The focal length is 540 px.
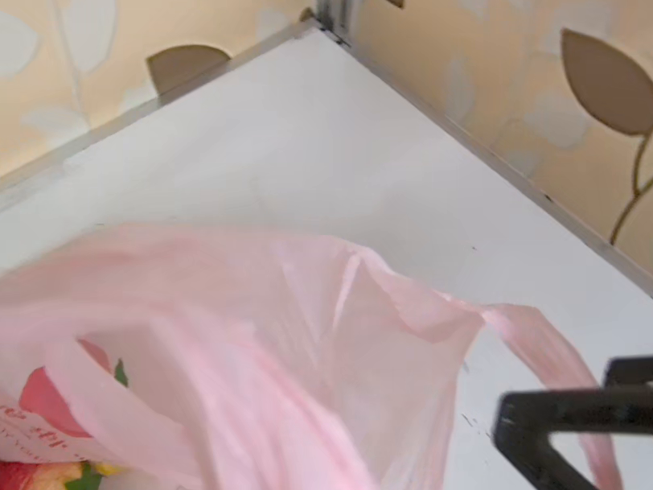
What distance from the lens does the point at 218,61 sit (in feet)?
2.112

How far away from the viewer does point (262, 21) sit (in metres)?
0.658

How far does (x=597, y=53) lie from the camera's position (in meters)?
0.503

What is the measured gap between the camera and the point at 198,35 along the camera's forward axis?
608 mm

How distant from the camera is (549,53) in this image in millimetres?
537

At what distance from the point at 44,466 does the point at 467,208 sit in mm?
398

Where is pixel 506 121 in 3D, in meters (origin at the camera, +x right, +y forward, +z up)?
(0.188, 0.606, 0.116)

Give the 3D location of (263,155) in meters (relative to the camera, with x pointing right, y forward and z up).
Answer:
(-0.063, 0.542, 0.077)

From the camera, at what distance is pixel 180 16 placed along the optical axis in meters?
0.580

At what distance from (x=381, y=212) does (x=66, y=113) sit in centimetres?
32.3

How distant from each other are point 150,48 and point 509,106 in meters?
0.371

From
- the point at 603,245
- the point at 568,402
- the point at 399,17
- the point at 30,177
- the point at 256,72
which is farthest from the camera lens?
the point at 399,17

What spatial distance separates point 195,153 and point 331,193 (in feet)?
0.460

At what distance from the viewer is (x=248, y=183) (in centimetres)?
52.0

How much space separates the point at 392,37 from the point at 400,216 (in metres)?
0.268

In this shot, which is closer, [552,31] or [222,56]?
[552,31]

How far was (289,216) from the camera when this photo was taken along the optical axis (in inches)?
19.61

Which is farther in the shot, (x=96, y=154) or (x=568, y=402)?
(x=96, y=154)

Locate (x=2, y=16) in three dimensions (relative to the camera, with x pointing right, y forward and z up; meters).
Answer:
(-0.267, 0.463, 0.171)

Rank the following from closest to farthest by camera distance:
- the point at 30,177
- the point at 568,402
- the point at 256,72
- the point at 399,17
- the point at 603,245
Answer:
the point at 568,402 < the point at 30,177 < the point at 603,245 < the point at 256,72 < the point at 399,17

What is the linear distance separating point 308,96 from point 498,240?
0.245 meters

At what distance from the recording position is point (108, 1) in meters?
0.521
